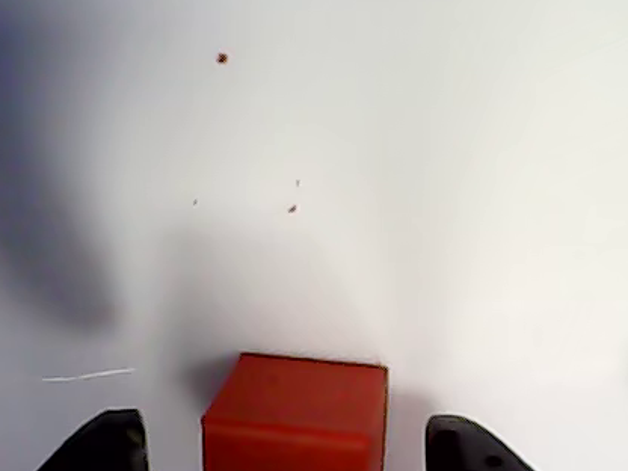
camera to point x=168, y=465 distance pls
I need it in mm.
It's 127 mm away.
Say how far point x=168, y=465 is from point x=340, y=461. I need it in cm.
approx 4.1 cm
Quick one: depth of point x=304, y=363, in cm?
Roughly 11.7 cm.
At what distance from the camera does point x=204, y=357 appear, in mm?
I'd say 122 mm.
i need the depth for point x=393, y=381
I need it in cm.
12.0 cm.
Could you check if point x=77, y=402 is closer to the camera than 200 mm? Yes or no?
yes
